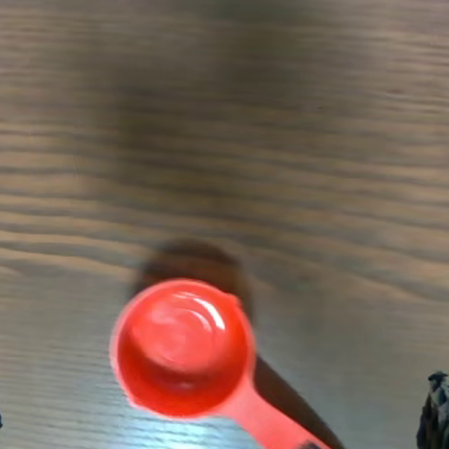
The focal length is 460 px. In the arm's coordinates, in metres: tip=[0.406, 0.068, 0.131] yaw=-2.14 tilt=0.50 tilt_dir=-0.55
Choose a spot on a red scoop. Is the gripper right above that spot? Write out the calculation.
Red scoop: at (184, 353)
Where the gripper would land: (212, 332)
Error right in the picture ~ -0.014 m
Error up in the picture ~ -0.012 m
Picture right, in the arm's axes = (cos(yaw), sin(yaw)) = (cos(-2.14), sin(-2.14)) = (-0.539, -0.842)
Picture up, in the arm's axes = (-sin(yaw), cos(yaw)) = (0.842, -0.539)
Move = error right * picture right + error up * picture up = -0.014 * (-0.539, -0.842) + (-0.012) * (0.842, -0.539) = (-0.003, 0.018) m
New position = tip + move = (0.406, 0.068) + (-0.003, 0.018) = (0.403, 0.086) m
Distance to move = sqrt((-0.003)**2 + 0.018**2) = 0.018 m
Lined up (within 0.02 m)? 0.018 < 0.02, so yes
